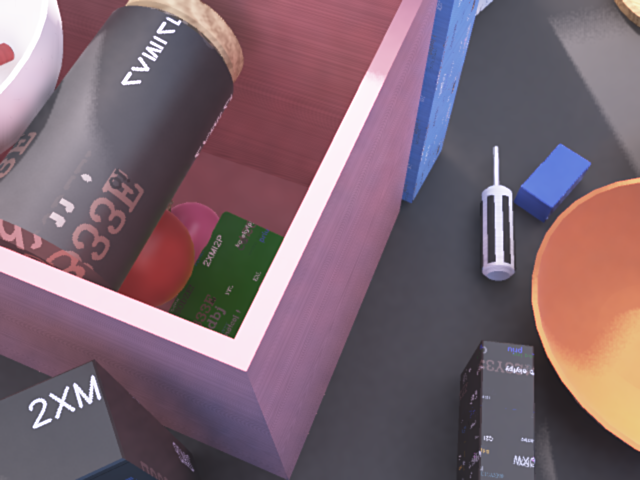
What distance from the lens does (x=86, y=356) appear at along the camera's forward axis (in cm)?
28.7

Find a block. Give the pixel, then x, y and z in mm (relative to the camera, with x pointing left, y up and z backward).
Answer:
(551, 182), at (-163, 40, -455)

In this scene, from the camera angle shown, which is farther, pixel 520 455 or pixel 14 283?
pixel 520 455

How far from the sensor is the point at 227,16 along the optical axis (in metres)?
0.356

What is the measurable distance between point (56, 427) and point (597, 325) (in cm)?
33.9

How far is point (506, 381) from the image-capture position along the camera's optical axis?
0.342 meters

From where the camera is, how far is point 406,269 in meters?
0.449

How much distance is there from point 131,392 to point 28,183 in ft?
0.395

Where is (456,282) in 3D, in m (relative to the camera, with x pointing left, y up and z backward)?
(-0.093, -0.029, -0.444)

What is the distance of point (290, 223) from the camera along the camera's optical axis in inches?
18.27

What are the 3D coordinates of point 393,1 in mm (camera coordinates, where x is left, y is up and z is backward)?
(-34, 111, -303)

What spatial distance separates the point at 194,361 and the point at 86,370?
0.047 m

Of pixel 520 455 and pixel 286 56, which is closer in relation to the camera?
pixel 520 455

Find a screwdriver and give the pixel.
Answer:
(497, 229)

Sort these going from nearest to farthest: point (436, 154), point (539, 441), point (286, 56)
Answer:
point (286, 56) < point (539, 441) < point (436, 154)

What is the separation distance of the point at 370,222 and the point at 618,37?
1.138 ft

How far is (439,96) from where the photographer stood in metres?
0.386

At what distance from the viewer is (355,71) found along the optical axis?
13.90 inches

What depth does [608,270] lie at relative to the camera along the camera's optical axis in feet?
1.439
